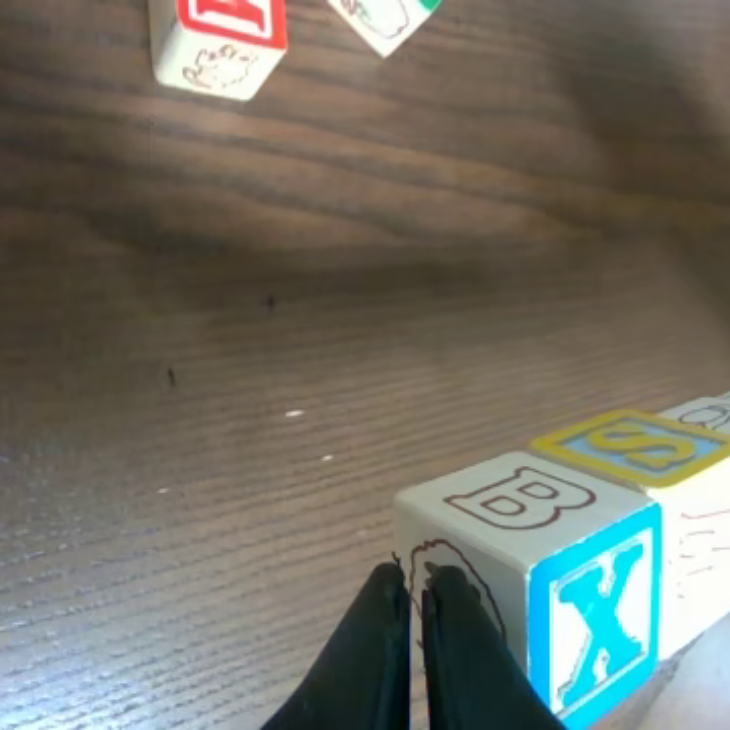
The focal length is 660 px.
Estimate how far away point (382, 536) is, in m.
0.216
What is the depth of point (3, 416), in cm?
16.2
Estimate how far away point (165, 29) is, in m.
0.182
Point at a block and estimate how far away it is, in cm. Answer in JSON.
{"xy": [220, 39], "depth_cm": 17.6}
